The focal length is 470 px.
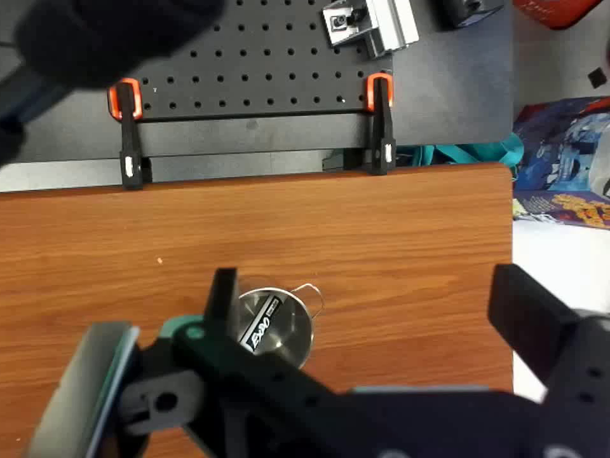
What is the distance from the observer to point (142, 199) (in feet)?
1.521

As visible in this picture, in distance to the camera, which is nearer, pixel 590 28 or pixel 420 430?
pixel 420 430

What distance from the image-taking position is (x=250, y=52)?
18.93 inches

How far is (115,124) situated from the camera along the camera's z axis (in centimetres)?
47.0

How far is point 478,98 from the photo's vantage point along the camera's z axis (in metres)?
0.549

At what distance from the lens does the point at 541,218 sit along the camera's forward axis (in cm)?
130.5

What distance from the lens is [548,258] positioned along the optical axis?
4.712ft

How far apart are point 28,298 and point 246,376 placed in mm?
444

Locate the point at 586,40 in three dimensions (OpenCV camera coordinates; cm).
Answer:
(84.3, -56.7, 144.2)

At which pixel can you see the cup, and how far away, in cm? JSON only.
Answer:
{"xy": [295, 331], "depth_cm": 49.8}

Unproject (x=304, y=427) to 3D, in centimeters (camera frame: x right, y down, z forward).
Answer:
(0.0, 3.2, 7.6)

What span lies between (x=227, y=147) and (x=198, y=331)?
406 mm

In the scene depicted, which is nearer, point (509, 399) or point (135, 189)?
point (509, 399)

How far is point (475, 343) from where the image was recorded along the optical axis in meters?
0.561

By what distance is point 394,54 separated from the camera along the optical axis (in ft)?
1.705

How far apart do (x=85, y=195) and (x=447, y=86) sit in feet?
1.343

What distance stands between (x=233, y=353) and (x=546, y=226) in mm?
1517

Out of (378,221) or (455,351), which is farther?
(455,351)
